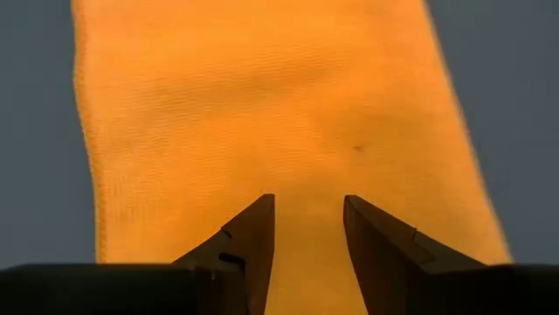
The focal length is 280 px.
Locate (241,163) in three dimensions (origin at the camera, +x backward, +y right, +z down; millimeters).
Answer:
(-125, -17, 2)

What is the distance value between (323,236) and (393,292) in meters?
0.052

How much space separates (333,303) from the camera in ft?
0.374

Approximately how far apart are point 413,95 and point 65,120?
6.58 inches

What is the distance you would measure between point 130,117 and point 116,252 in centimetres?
6.0

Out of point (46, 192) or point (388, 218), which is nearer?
point (388, 218)

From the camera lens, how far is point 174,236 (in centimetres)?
12.1

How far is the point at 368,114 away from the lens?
12.6 centimetres

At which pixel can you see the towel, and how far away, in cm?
(263, 115), 12.8 cm

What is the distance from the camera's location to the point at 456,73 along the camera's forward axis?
0.128m

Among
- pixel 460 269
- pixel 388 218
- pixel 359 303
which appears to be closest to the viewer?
pixel 460 269

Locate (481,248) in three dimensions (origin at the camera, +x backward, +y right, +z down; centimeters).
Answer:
(-11.5, 8.4, 3.7)

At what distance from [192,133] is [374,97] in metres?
0.084

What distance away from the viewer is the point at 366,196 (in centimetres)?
12.1

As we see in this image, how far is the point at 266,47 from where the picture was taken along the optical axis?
0.129 meters

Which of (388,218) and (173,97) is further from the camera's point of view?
(173,97)

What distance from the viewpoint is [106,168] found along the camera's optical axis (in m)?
0.128

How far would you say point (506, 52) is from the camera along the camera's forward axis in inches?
5.06
